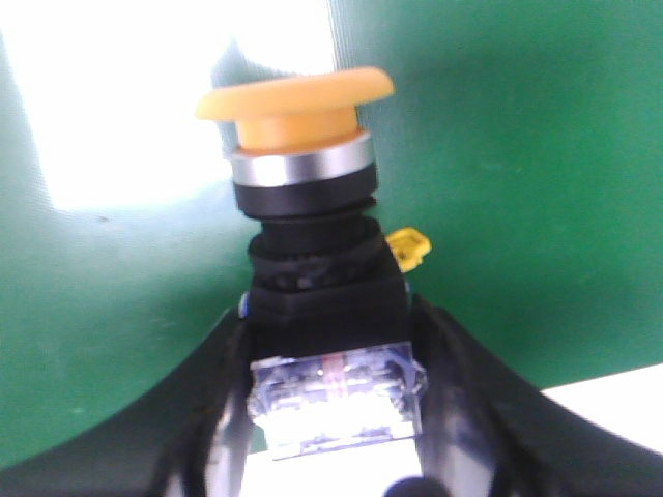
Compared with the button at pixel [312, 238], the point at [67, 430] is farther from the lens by 41 mm.
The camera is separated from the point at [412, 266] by 139 mm.
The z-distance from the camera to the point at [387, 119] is 132 mm.
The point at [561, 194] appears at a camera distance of 141 mm.
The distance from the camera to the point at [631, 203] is 144 mm.
